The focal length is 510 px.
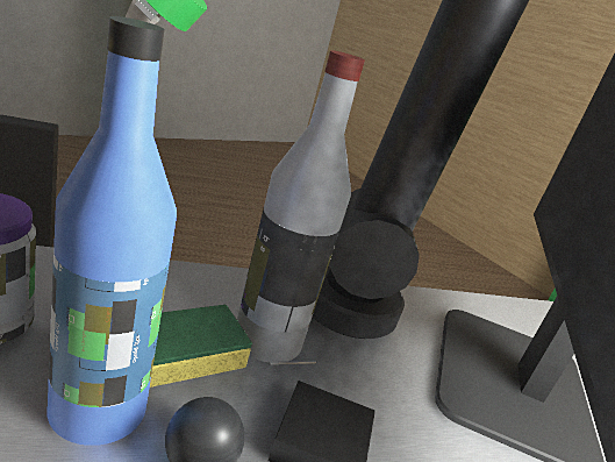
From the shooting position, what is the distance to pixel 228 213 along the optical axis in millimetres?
2423

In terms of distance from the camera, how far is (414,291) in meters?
0.729

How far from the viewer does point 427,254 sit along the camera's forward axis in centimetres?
260.0

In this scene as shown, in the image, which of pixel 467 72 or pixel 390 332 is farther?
pixel 390 332

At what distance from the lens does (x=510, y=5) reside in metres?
0.460

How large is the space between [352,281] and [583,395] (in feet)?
0.986

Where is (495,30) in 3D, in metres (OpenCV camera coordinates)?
(0.172, -0.183, 0.469)

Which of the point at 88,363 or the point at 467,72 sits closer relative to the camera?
the point at 88,363

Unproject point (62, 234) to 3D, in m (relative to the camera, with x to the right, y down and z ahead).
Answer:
(-0.152, 0.002, 0.310)

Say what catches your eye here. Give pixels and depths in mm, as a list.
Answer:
- box (323,433): 414 mm
- monitor (596,292): 442 mm
- sponge (198,345): 462 mm

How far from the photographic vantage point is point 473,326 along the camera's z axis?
2.182 feet

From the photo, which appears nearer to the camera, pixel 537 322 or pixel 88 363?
pixel 88 363

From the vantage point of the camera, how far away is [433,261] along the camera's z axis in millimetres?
2542

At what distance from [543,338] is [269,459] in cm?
33.5

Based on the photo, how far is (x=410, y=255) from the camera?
0.549 meters

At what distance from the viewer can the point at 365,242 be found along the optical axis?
547 millimetres

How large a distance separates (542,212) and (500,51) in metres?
0.322

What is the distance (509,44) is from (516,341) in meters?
2.316
